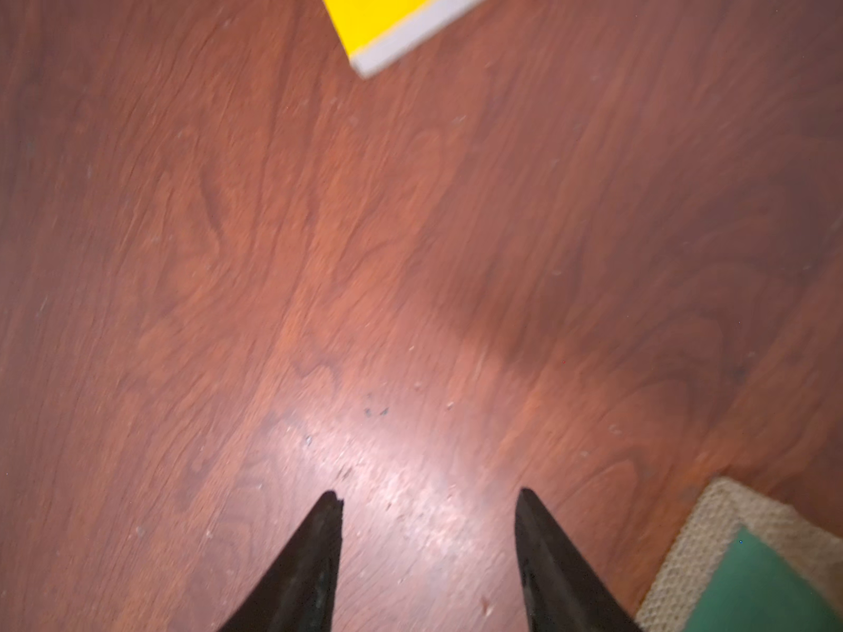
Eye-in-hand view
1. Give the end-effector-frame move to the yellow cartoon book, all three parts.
left: 25 mm, up: 123 mm and forward: 127 mm
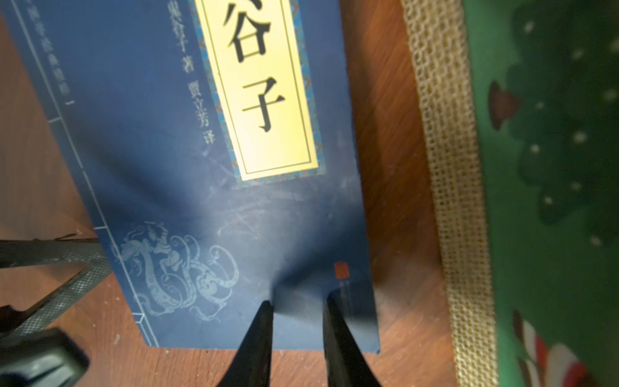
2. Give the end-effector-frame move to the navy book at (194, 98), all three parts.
left: 42 mm, up: 80 mm and forward: 25 mm
